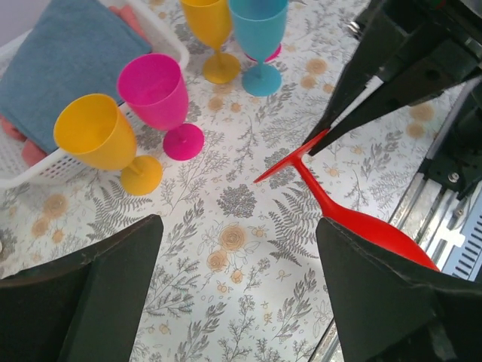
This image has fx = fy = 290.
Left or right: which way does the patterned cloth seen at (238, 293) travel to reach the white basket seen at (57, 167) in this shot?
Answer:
left
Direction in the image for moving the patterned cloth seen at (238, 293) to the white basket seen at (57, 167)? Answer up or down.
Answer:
up
